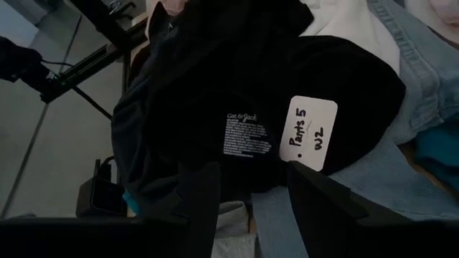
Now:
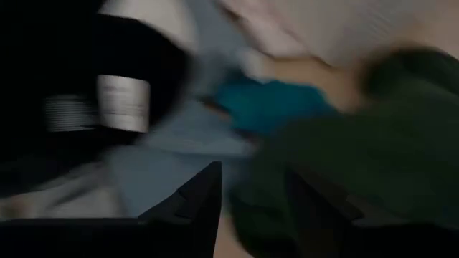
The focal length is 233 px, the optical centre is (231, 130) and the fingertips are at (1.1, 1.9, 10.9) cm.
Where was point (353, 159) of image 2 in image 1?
out of view
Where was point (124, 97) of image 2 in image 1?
[302, 122]
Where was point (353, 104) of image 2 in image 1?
out of view
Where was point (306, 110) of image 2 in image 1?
out of view
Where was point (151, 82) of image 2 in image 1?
[338, 102]
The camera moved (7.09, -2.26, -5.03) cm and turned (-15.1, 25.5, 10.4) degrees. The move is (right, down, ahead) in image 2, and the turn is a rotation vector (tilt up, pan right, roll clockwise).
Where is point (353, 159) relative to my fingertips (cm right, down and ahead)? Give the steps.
Match in image 1: out of view, so can't triangulate
Estimated depth ≈ 17.0 cm
Right of the camera = (x - centre x) · depth / focal length = (353 - 231) · 17.0 / 233 = 8.9 cm
Down from the camera = (y - centre y) · depth / focal length = (159 - 130) · 17.0 / 233 = 2.1 cm
From the fingertips = (right, down, depth) - fingertips = (8.9, 2.1, 17.0) - (1.1, 1.9, 10.9) = (7.8, 0.2, 6.1) cm
Between the fingers? no
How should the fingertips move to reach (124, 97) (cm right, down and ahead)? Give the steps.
Match in image 1: (302, 122)
Lens distortion: small
With the camera's turn undone = (302, 122) rotated by (15.1, -25.5, -10.4) degrees = (188, 56)
Shift in x = 188 - 124 = 64 px
Pixels from centre = 188 - 231 = -43 px
Depth = (focal length · move right - pixels from centre · move ahead) / shift = (233 · 7.09 - (-43) · (-5.03)) / 64 = (1651.97 - 216.29) / 64 = 1435.68 / 64 = 22.4 cm
Right of the camera = (x - centre x) · depth / focal length = (124 - 231) · 22.4 / 233 = -10.3 cm
Down from the camera = (y - centre y) · depth / focal length = (97 - 130) · 22.4 / 233 = -3.2 cm
From the fingertips = (right, down, depth) - fingertips = (-10.3, -3.2, 22.4) - (1.1, 1.9, 10.9) = (-11.4, -5.1, 11.5) cm
Between the fingers? no
